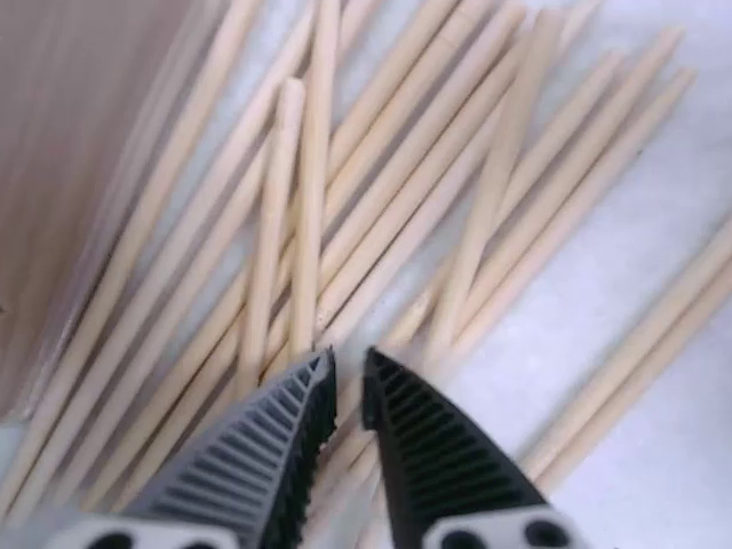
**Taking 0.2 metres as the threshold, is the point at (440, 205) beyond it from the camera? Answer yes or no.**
No

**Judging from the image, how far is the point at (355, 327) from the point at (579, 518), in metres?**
0.082 metres

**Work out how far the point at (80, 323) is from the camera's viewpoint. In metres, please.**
0.136 metres

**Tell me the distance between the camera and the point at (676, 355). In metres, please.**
0.128 metres

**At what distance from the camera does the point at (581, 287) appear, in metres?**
0.126 metres

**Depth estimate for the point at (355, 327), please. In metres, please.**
0.132 metres

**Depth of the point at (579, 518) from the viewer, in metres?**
0.142 metres

